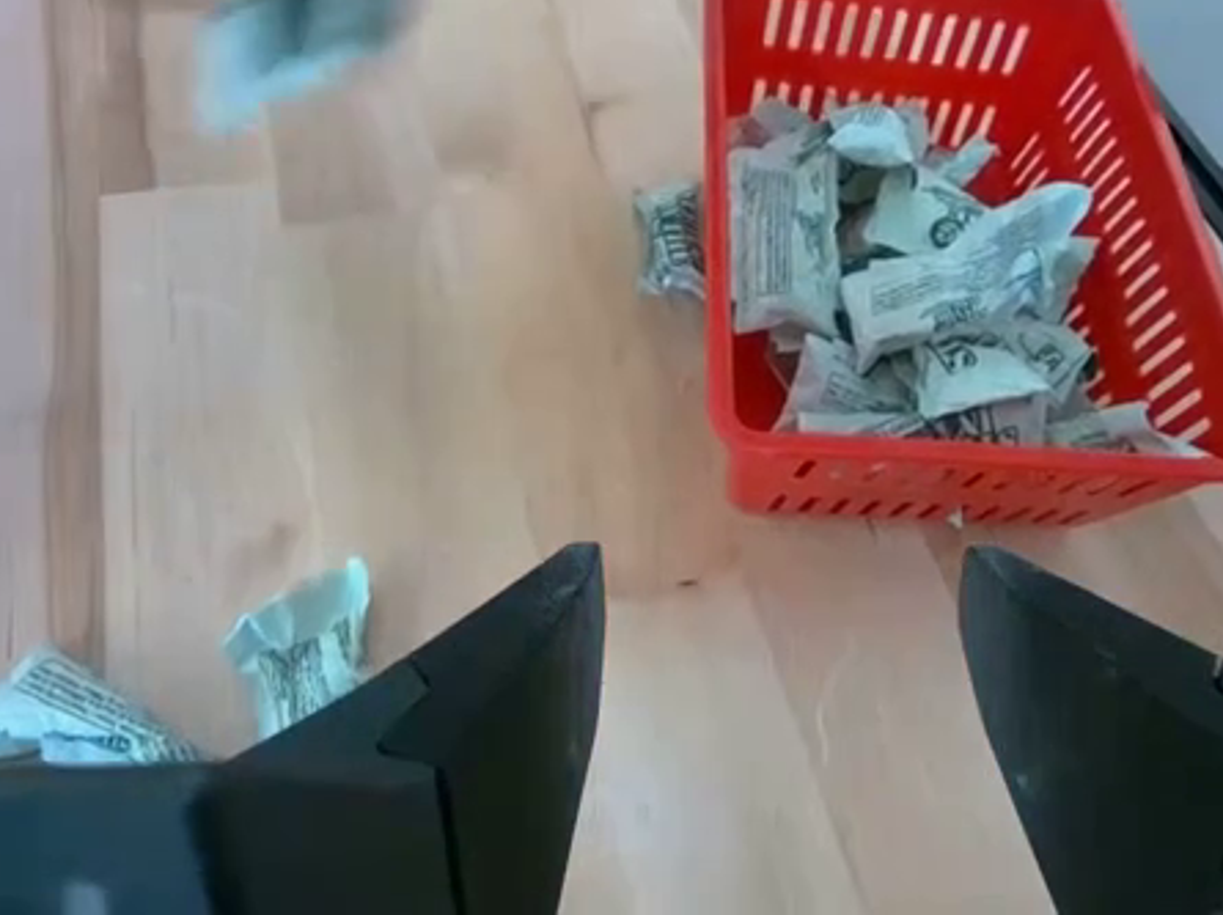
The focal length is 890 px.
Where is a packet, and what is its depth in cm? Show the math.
Location: (292, 644)
Edges: (244, 682), (364, 620)
Apparent size = √((364 - 244)² + (682 - 620)²) = 135 px
Physical size ≈ 2.5 cm
Distance = focal length · physical size / apparent size = 890 · 2.5 / 135 = 16.5 cm
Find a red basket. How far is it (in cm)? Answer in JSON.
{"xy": [836, 26], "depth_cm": 24.1}
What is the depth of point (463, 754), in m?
0.061
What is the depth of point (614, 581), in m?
0.199
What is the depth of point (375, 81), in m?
0.265
